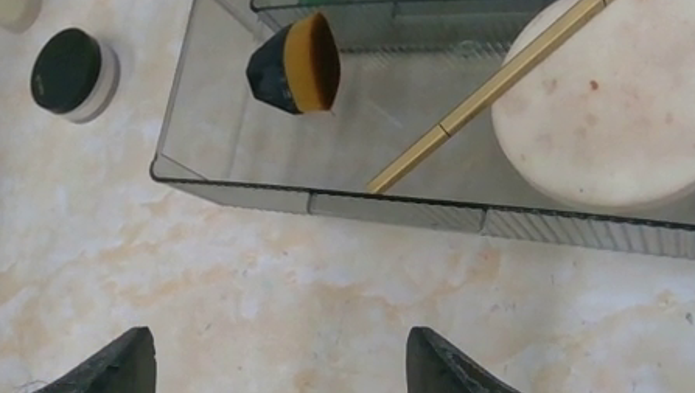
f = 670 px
(1) Give me the range from the camera to pixel (x=72, y=165).
Solution: 0.476 m
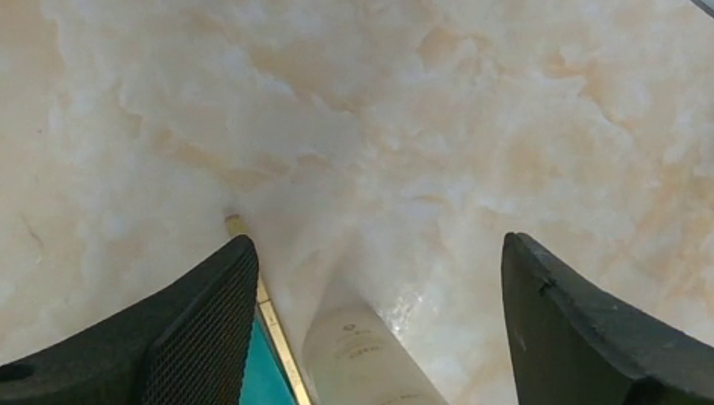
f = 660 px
(2) Give me the range from the camera to pixel (x=172, y=291).
Solution: 0.109 m
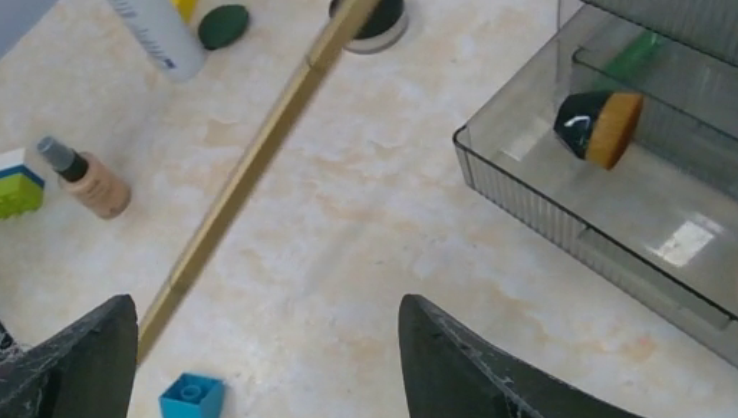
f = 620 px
(3) Give me the range from the camera to pixel (x=38, y=356).
Solution: 0.095 m
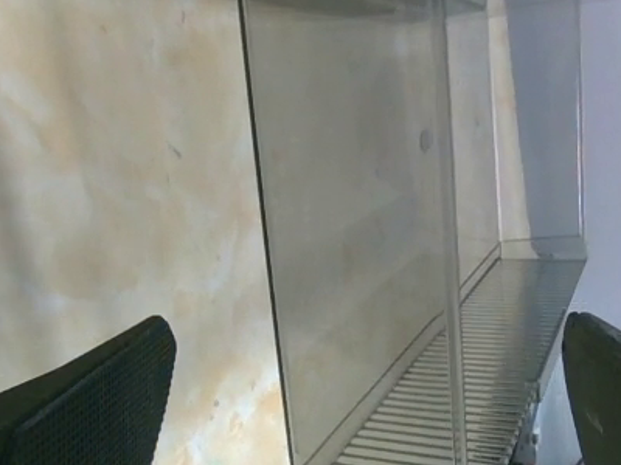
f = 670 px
(4) Give me the range from the camera to pixel (x=13, y=227).
Solution: 0.165 m
